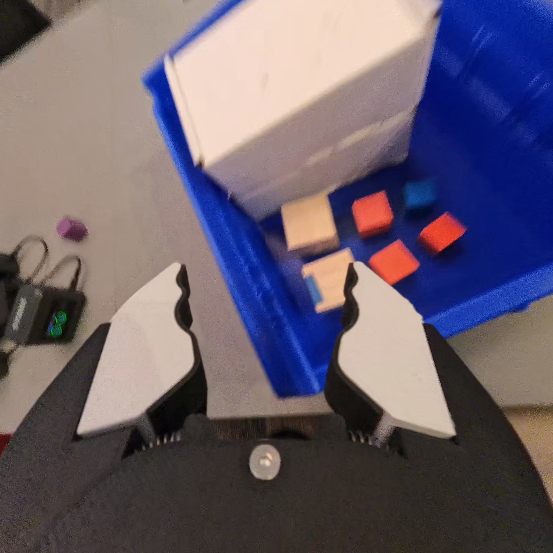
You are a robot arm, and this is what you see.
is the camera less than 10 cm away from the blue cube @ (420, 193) Nope.
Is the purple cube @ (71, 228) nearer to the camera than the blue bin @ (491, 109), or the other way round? The blue bin is closer.
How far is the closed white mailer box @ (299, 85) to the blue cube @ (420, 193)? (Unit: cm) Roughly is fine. Roughly 13 cm.
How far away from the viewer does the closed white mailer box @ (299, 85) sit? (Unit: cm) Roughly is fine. That's 16 cm.
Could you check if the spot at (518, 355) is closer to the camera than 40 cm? Yep.
